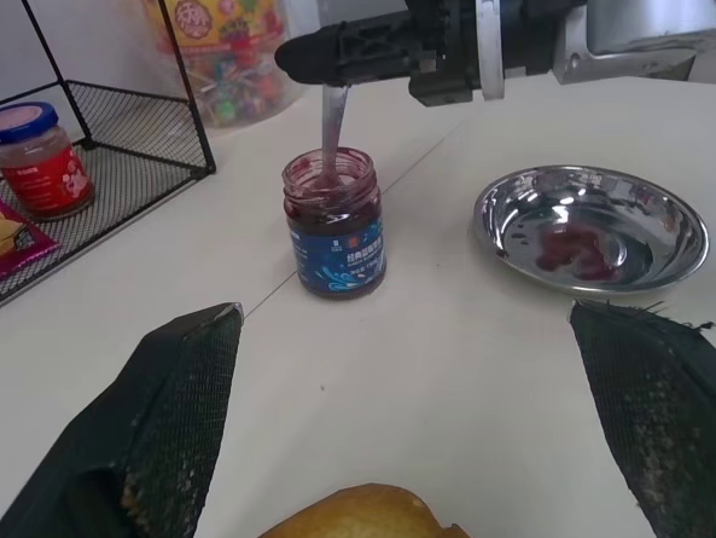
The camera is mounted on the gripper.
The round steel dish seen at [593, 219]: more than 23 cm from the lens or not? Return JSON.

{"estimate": true}

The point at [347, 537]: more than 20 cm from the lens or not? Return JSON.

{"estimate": false}

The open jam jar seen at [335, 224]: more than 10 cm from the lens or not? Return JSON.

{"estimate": true}

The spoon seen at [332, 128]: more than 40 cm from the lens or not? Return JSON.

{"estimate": false}

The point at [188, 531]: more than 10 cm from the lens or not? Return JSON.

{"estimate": false}

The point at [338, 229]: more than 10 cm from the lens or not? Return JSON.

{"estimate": true}

